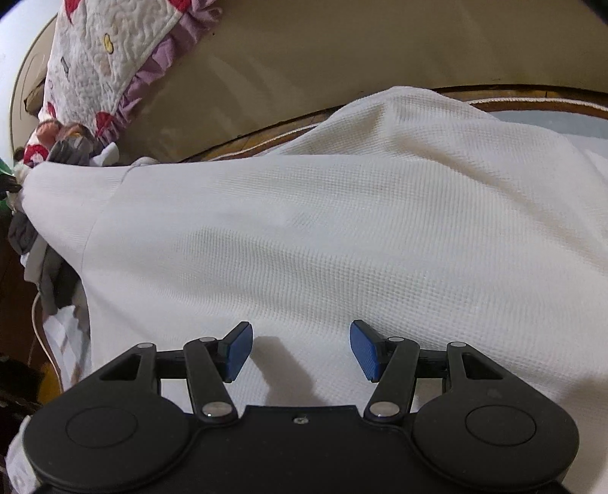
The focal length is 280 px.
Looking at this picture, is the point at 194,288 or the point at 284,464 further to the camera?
the point at 194,288

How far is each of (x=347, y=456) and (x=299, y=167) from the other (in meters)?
0.162

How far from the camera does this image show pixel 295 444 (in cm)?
4.6

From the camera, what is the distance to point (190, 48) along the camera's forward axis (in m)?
0.327

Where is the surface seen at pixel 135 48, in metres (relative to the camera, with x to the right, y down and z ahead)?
(-0.288, -0.380, 0.322)

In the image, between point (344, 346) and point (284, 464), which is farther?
point (344, 346)

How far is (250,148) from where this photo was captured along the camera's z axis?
0.475 meters

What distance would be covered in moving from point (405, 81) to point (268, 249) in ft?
1.027

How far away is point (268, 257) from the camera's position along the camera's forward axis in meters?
0.146

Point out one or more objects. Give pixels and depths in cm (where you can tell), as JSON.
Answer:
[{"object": "purple frill", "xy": [152, 72], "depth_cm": 37.0}, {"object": "white waffle-knit garment", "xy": [323, 236]}]

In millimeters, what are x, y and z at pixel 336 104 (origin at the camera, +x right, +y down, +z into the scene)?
(56, -240, 374)

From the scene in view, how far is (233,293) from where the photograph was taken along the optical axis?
0.155 meters

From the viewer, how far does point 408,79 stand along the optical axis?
0.287 m

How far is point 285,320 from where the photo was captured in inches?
5.59

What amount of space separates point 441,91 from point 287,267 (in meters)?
0.336

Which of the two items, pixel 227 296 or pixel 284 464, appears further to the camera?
pixel 227 296

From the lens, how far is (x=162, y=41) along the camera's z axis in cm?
30.6

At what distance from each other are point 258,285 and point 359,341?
64mm
